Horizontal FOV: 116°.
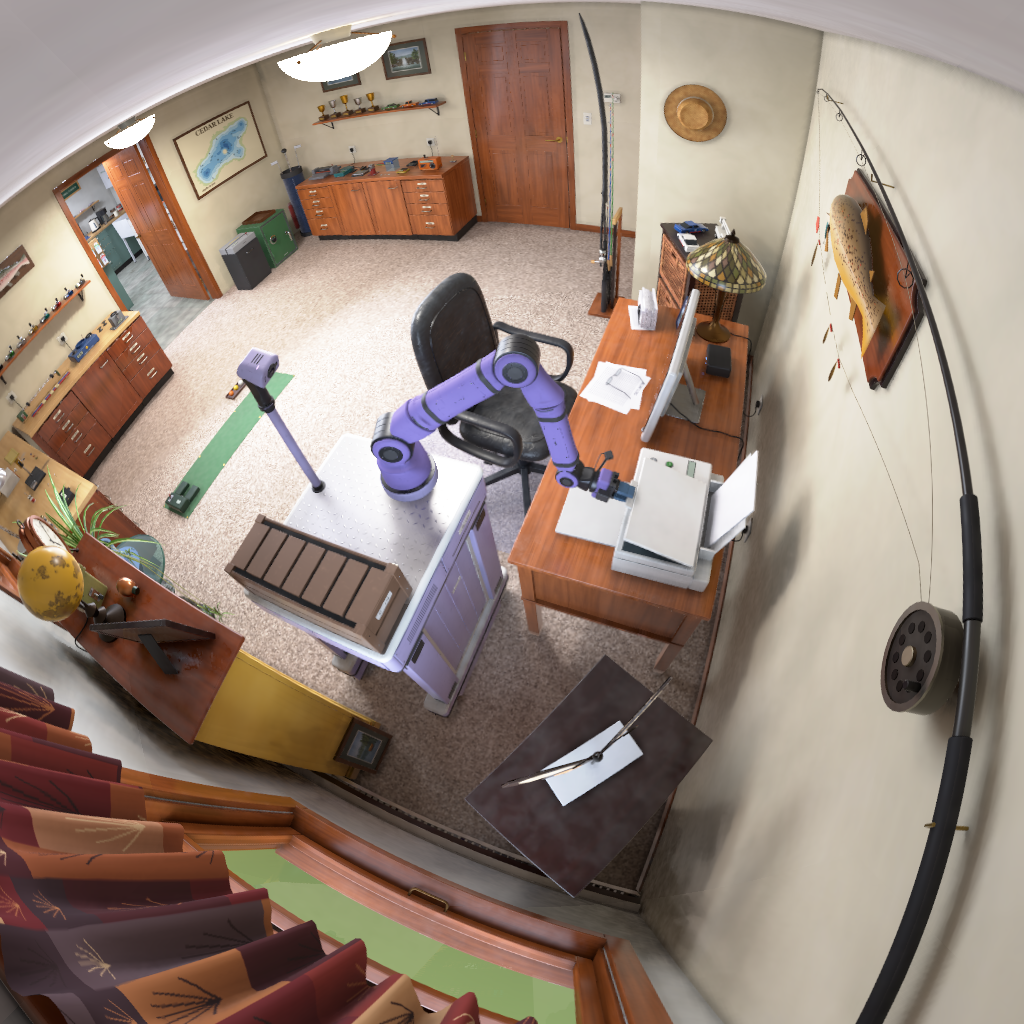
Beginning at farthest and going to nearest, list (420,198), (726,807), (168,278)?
1. (168,278)
2. (420,198)
3. (726,807)

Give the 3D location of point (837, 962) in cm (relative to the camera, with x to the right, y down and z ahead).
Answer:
(42.1, 58.3, 36.3)

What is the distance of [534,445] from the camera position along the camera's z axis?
2147mm

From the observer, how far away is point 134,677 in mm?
1051

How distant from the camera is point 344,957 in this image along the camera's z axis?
0.31 metres

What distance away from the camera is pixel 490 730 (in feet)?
6.71

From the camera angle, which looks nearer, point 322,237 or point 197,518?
point 197,518

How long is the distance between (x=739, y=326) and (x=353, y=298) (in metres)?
3.25

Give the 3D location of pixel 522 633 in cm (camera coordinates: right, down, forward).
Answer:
(4.8, 56.1, 228.0)

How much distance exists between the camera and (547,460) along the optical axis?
2813 mm

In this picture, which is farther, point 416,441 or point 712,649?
point 712,649

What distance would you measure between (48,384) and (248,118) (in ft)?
11.33

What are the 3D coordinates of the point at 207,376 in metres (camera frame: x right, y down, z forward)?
(-2.621, -1.166, 3.683)

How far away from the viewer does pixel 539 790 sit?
40.67 inches

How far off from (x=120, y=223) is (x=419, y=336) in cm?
767.1

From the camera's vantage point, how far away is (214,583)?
2.56 m

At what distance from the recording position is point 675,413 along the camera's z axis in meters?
1.88

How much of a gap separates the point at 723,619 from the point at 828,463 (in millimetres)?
1099

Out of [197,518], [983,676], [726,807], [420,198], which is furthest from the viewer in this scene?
[420,198]

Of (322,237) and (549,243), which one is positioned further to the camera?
(322,237)

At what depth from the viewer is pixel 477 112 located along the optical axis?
356.7 centimetres

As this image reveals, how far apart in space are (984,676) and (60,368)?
17.286ft

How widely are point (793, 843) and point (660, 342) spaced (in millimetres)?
2014
